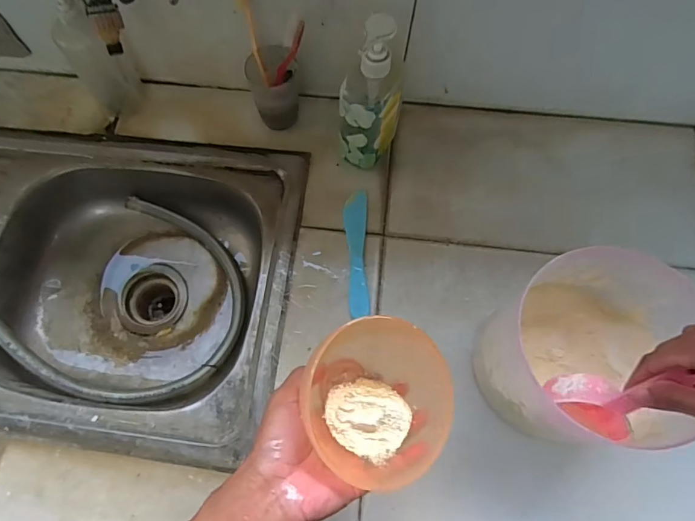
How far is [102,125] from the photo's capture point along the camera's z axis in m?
0.621

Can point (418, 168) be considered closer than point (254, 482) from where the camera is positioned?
No

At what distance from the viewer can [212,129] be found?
0.622 metres

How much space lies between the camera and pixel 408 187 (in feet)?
1.962

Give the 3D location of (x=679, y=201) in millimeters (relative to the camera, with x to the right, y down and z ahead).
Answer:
(412, -75, 597)

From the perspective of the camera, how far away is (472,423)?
49.5cm

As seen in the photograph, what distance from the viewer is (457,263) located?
559 millimetres

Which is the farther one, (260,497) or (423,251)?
(423,251)

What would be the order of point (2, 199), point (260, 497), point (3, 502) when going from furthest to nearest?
point (2, 199)
point (3, 502)
point (260, 497)

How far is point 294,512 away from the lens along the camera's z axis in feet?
0.989

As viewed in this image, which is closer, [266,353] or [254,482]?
[254,482]

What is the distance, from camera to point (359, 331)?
0.339m

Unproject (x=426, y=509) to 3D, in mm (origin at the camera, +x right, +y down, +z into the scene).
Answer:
(80, 257, 469)

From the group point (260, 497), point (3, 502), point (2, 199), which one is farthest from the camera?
point (2, 199)

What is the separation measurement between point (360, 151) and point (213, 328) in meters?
0.322

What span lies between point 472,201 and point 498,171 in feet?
0.179

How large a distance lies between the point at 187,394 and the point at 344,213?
31.2 cm

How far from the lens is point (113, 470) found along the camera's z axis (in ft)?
1.489

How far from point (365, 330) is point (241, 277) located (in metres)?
0.358

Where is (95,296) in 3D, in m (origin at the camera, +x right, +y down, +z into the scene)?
(-0.386, 0.055, 0.652)

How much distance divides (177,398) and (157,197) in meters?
0.311

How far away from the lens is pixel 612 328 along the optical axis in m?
0.462

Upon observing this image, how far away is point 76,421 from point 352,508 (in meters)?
0.319
